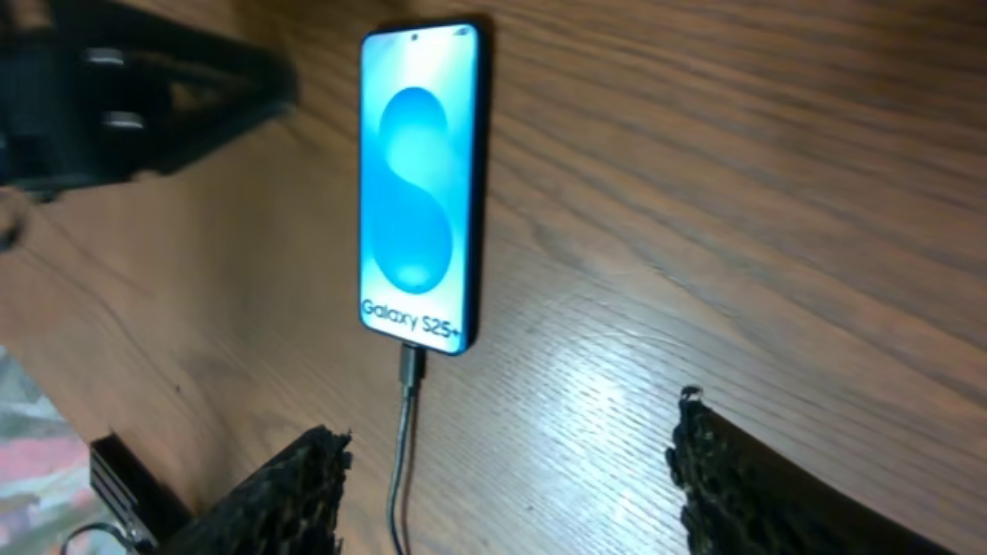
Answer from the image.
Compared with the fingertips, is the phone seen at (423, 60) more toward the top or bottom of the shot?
top
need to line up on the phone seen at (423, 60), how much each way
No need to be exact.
left: 3 cm and up: 7 cm
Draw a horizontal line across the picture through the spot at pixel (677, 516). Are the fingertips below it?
no
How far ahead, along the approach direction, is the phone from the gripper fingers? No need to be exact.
18 cm
